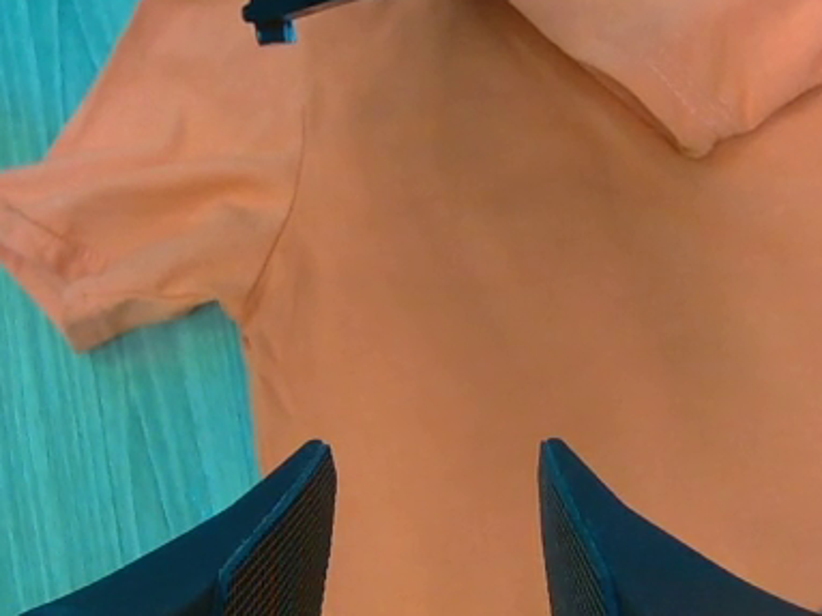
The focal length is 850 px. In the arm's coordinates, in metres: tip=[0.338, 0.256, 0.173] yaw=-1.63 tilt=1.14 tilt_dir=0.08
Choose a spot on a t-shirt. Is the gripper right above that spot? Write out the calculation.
T-shirt: at (747, 200)
Spot straight below the gripper: (585, 511)
Error right in the image ≈ 0.063 m
Error up in the image ≈ 0.105 m
Image right, in the arm's axes = (cos(yaw), sin(yaw)) = (cos(-1.63), sin(-1.63)) = (-0.059, -0.998)
Image up, in the arm's axes = (-sin(yaw), cos(yaw)) = (0.998, -0.059)
Move = error right × image right + error up × image up = 0.063 × (-0.059, -0.998) + 0.105 × (0.998, -0.059) = (0.101, -0.069) m
Goal = tip + move = (0.338, 0.256) + (0.101, -0.069) = (0.439, 0.187) m
Length of the move = √(0.101² + (-0.069)²) = 0.122 m
Lined up (within 0.02 m)? 0.122 ≥ 0.02, so no
